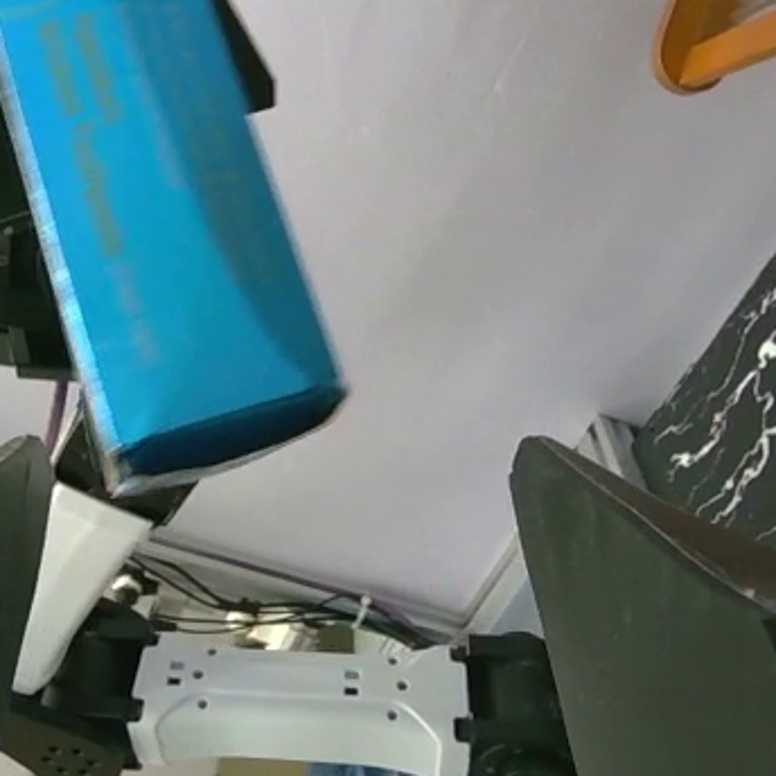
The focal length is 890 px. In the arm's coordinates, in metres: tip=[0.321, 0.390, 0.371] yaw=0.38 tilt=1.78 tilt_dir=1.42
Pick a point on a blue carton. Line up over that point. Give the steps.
Blue carton: pixel (188, 307)
Spot straight below the gripper: (273, 449)
Gap right in the image ≈ 0.018 m, ignoring height (the point only appears left of the landing spot because of the viewpoint)
Gap up in the image ≈ -0.001 m
Image right, in the arm's axes = (cos(yaw), sin(yaw)) = (cos(0.38), sin(0.38)) = (0.929, 0.371)
Image up, in the arm's axes = (-sin(yaw), cos(yaw)) = (-0.371, 0.929)
Move = gap right * image right + gap up * image up = 0.018 * (0.929, 0.371) + (-0.001) * (-0.371, 0.929) = (0.017, 0.006) m
Target = tip + move = (0.321, 0.390) + (0.017, 0.006) = (0.338, 0.396) m
Distance to move = sqrt(0.017^2 + 0.006^2) = 0.018 m
Lined up before moving (within 0.02 m)? 0.018 < 0.02, so yes
